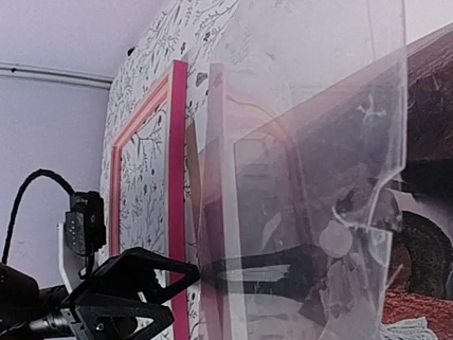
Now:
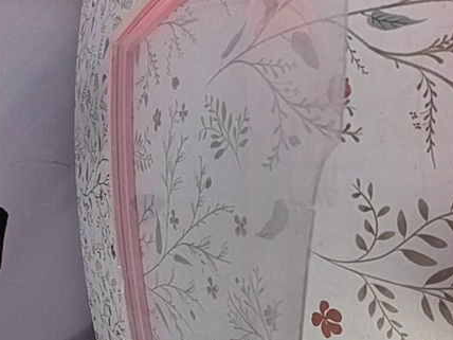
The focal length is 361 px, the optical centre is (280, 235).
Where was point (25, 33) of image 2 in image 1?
[68, 115]
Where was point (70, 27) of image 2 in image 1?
[99, 114]
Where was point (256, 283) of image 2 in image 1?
hidden
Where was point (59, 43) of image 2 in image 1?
[91, 126]
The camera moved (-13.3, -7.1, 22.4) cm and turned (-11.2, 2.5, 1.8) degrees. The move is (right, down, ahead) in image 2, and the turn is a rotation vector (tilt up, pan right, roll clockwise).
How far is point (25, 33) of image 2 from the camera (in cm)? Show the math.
Same point in image 1: (68, 115)
Lens distortion: too large to triangulate
Depth by eye ≈ 47.8 cm
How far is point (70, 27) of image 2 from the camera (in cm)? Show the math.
Same point in image 1: (99, 114)
Lens distortion: too large to triangulate
Depth by eye ≈ 53.1 cm
